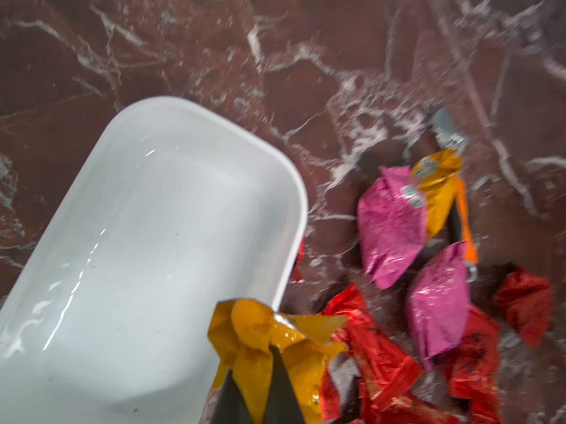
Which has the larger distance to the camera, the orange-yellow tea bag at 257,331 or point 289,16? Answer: The farther one is point 289,16.
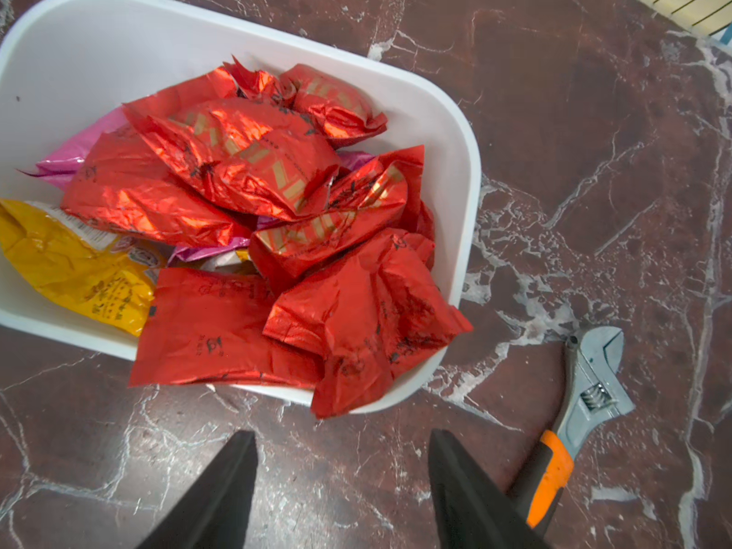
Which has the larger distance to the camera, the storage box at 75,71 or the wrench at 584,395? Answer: The farther one is the wrench.
